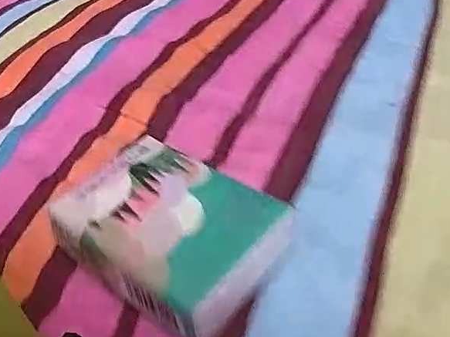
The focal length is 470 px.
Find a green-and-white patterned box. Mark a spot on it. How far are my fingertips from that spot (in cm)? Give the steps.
Where the fingertips would meet: pixel (292, 333), depth ≈ 12.9 cm
Green-and-white patterned box: pixel (177, 248), depth ≈ 13.8 cm
Ahead = object depth - fingertip depth = 13.8 - 12.9 = 0.9 cm
Right of the fingertips ≈ -3.4 cm
Down from the fingertips ≈ -2.3 cm
Total distance = sqrt(ahead^2 + right^2 + down^2) = sqrt(0.9^2 + (-3.4)^2 + (-2.3)^2) = 4.2 cm
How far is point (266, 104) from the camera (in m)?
0.23
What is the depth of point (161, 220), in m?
0.14
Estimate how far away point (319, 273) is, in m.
0.16
